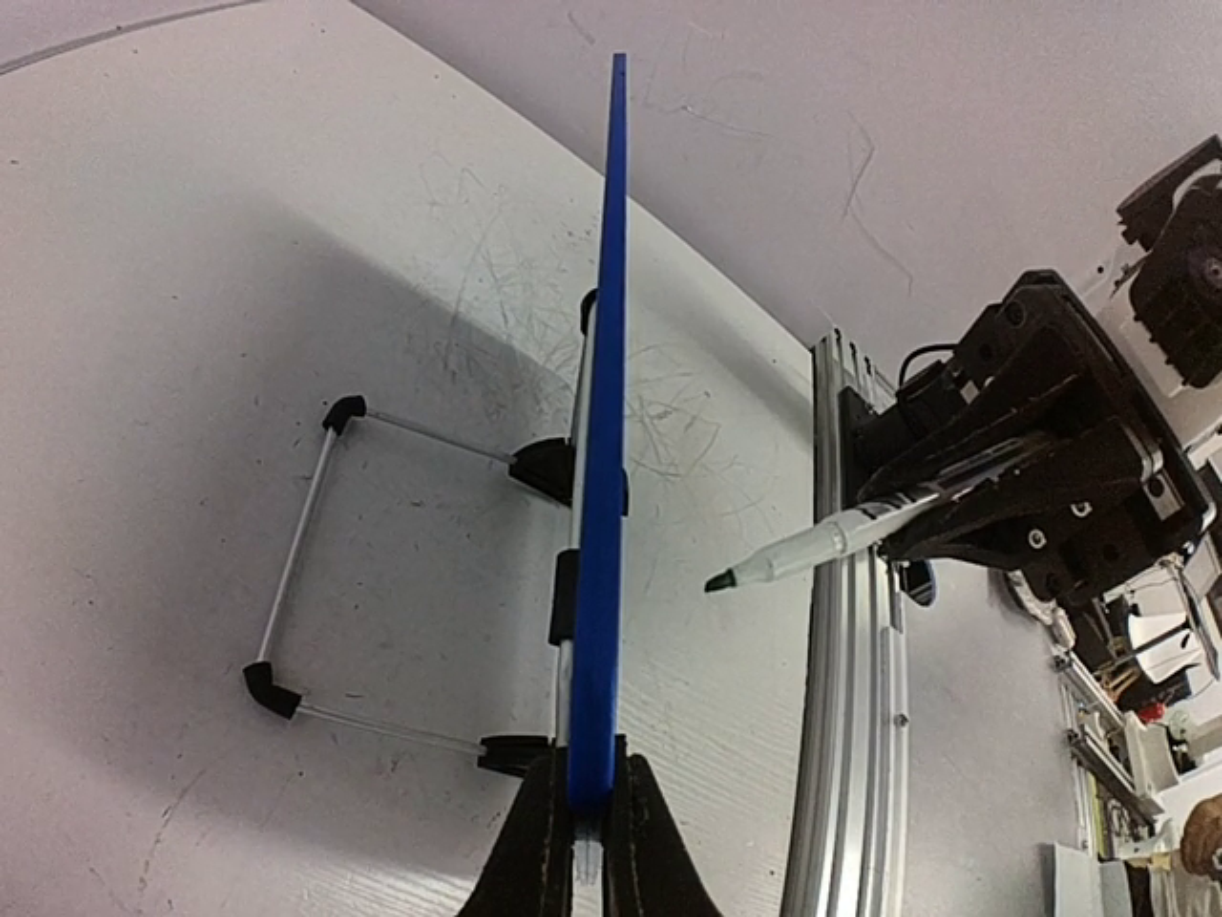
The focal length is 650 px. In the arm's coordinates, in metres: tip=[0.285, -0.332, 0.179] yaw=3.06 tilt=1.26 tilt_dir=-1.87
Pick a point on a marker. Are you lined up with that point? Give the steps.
Marker: at (854, 530)
Going straight down, the gripper lands at: (340, 846)
Gap right in the image ≈ 0.058 m
Gap up in the image ≈ 0.056 m
Image right, in the arm's axes = (cos(yaw), sin(yaw)) = (cos(3.06), sin(3.06)) = (-0.997, 0.082)
Image up, in the arm's axes = (-sin(yaw), cos(yaw)) = (-0.082, -0.997)
Move = gap right * image right + gap up * image up = 0.058 * (-0.997, 0.082) + 0.056 * (-0.082, -0.997) = (-0.062, -0.051) m
New position = tip + move = (0.285, -0.332) + (-0.062, -0.051) = (0.223, -0.383) m
Length of the move = sqrt((-0.062)^2 + (-0.051)^2) = 0.080 m
Lined up (within 0.02 m)? 0.080 >= 0.02, so no
